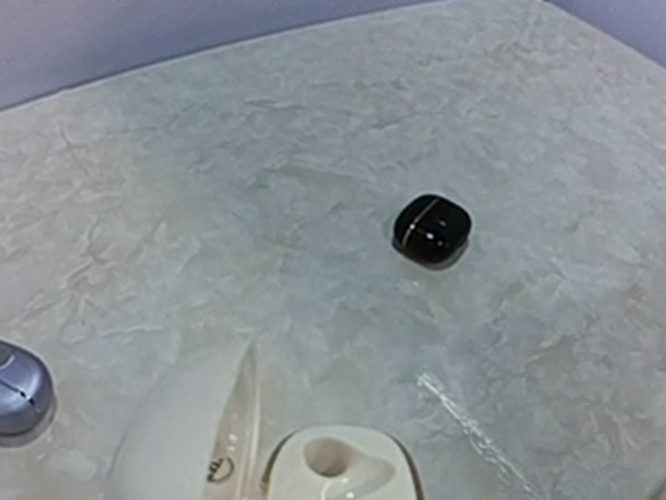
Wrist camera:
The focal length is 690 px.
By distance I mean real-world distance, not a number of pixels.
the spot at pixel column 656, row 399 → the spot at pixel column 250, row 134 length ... 353 millimeters
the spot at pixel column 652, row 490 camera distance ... 336 millimeters
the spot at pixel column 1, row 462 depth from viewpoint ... 303 millimeters
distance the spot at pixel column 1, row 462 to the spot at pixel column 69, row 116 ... 315 millimeters
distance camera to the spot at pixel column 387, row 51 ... 678 millimeters
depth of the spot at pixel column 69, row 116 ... 529 millimeters
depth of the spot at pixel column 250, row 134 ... 534 millimeters
